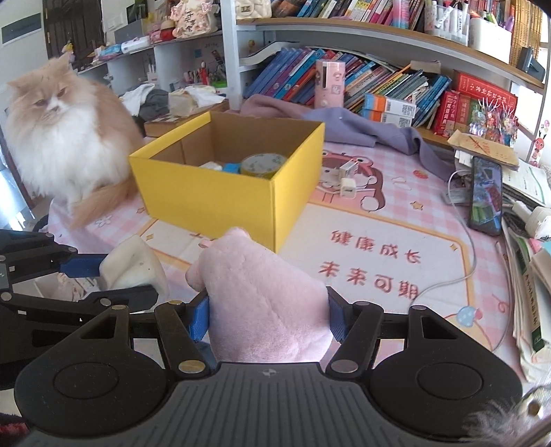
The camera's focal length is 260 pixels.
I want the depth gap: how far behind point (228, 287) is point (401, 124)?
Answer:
around 514 mm
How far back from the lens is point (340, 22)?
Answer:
around 524 mm
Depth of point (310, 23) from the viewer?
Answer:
around 560 mm
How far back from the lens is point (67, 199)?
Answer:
around 418 mm
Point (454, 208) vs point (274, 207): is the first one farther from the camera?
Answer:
yes
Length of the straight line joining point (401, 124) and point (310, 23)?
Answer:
around 385 mm
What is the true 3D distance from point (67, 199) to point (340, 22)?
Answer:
around 793 mm
